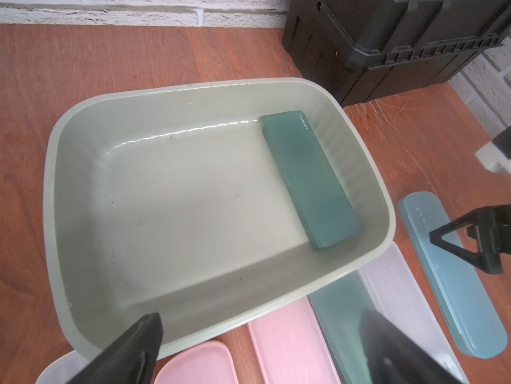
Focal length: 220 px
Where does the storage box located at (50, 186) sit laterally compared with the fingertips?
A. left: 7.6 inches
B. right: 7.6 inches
A
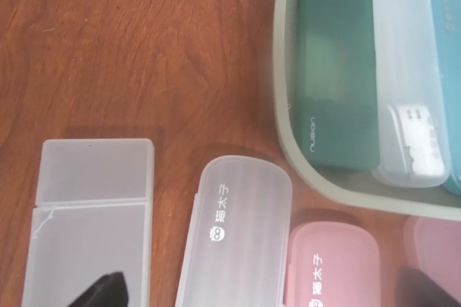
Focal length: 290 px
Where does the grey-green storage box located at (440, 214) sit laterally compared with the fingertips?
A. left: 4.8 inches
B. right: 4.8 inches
B
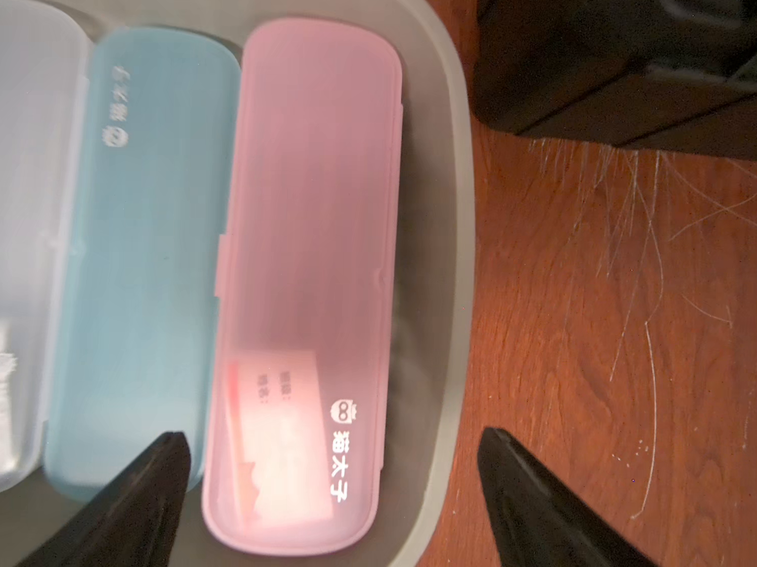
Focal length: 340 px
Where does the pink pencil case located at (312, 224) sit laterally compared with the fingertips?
left: 0.6 inches
